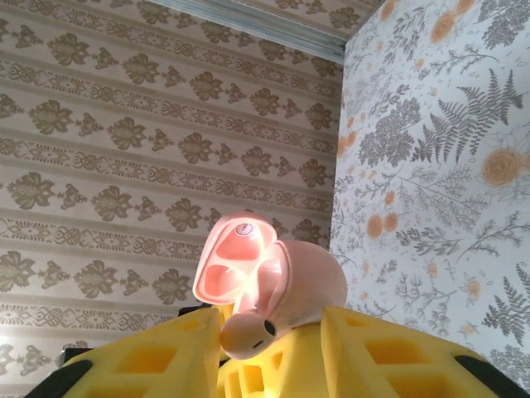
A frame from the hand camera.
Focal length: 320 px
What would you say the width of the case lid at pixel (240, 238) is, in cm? 2.0 centimeters
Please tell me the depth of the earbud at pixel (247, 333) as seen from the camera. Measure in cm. 9.0 centimeters
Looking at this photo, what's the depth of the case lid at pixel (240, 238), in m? 0.108 meters
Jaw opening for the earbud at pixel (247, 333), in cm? 1.5 centimeters
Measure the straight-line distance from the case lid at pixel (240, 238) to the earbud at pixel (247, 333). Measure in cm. 3.0 centimeters
